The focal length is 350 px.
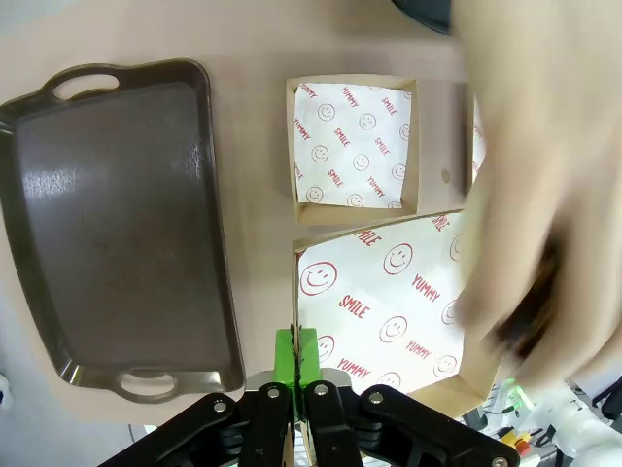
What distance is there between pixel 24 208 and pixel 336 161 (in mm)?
387

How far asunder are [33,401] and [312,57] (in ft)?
2.25

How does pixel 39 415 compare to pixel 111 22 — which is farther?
pixel 39 415

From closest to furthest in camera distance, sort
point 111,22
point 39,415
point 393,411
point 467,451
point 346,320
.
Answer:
point 467,451
point 393,411
point 346,320
point 111,22
point 39,415

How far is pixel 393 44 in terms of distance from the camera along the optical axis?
13.04 inches

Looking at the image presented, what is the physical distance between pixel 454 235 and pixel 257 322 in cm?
30.5

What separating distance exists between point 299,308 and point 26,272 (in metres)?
0.41

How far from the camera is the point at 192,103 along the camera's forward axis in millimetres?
328

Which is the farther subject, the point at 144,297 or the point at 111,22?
the point at 144,297

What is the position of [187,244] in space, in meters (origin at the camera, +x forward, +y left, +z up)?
(0.372, 0.136, -0.007)

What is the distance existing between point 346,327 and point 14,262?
425 mm

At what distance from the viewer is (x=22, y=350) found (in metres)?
0.40

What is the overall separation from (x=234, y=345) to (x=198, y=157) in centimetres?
23.2

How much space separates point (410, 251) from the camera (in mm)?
157

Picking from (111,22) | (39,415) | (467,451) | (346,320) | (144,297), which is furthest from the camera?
(39,415)

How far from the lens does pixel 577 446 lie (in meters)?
0.50

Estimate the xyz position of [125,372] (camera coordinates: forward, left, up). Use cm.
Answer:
(41.9, 25.8, -18.6)

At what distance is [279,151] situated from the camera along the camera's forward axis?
0.36 m

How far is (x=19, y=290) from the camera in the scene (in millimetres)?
368

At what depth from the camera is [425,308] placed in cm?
17.1

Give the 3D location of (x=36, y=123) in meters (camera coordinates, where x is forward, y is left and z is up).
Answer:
(0.306, 0.321, 0.134)

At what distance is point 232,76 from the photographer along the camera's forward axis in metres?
0.33

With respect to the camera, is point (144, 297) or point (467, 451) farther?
point (144, 297)
